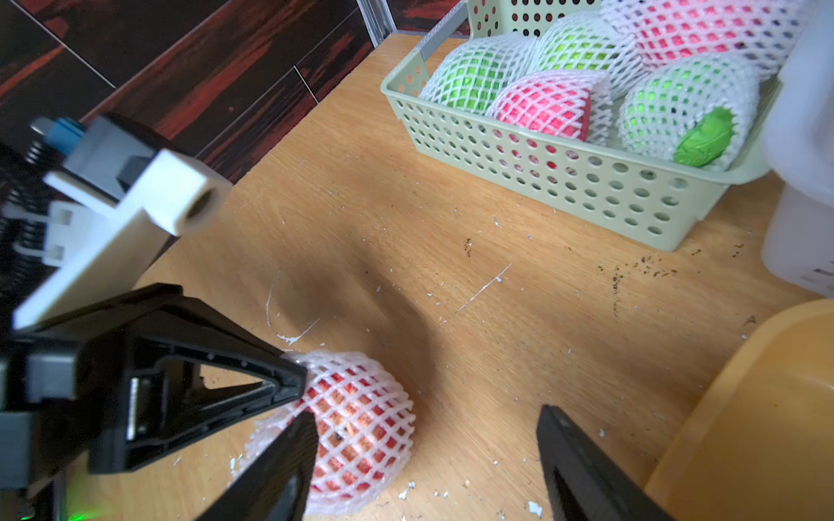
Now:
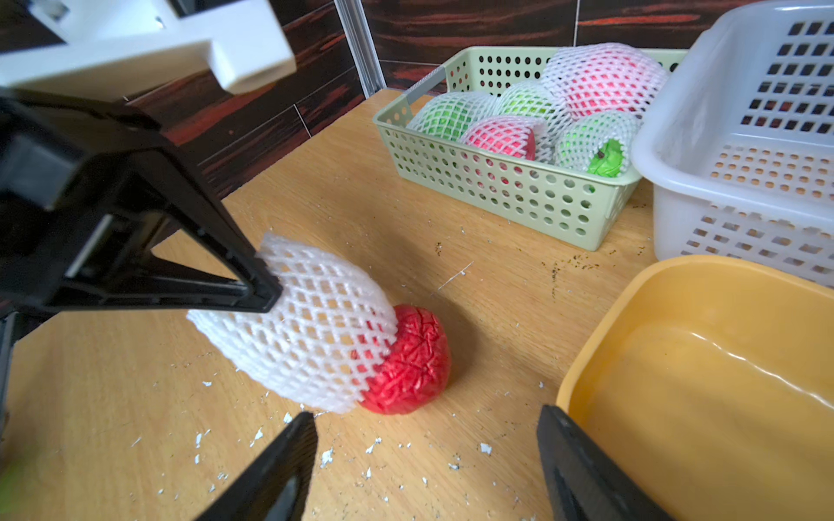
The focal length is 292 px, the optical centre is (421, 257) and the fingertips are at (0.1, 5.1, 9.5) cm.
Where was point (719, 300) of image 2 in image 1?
out of view
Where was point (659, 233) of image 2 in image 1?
[776, 242]
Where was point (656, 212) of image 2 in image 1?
[779, 216]
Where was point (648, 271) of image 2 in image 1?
[782, 319]
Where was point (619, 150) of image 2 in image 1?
[727, 123]
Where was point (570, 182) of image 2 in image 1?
[650, 174]
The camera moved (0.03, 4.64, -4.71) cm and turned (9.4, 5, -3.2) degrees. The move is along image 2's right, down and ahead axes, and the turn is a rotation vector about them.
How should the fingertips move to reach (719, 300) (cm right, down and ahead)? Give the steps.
In image 1: out of view, so can't triangulate
Depth by eye ≈ 17.9 cm
Right of the camera = (x − centre x) × depth ÷ focal length = (719 − 421) × 17.9 ÷ 292 = 18.3 cm
Down from the camera = (y − centre y) × depth ÷ focal length = (300 − 257) × 17.9 ÷ 292 = 2.6 cm
Offset = (right, down, depth) − fingertips = (18.3, 2.6, 17.9) − (0.1, 5.1, 9.5) = (18.2, -2.5, 8.4) cm
Between the fingers? no
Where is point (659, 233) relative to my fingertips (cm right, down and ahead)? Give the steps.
In image 1: (776, 242)
Lens distortion: small
Without the rotation = (776, 242) rotated by (-9.4, -5, 3.2) degrees = (721, 307)
Parallax in y = 307 − 233 = 74 px
Pixels from centre = 307 − 257 = 50 px
Depth = (focal length × move down − pixels from centre × move ahead) ÷ parallax = (292 × 4.64 − 50 × (-4.71)) ÷ 74 = (1354.88 − (-235.5)) ÷ 74 = 1590.38 ÷ 74 = 21.5 cm
Right of the camera = (x − centre x) × depth ÷ focal length = (659 − 421) × 21.5 ÷ 292 = 17.5 cm
Down from the camera = (y − centre y) × depth ÷ focal length = (233 − 257) × 21.5 ÷ 292 = -1.8 cm
Offset = (right, down, depth) − fingertips = (17.5, -1.8, 21.5) − (0.1, 5.1, 9.5) = (17.4, -6.9, 12.0) cm
Between the fingers? no
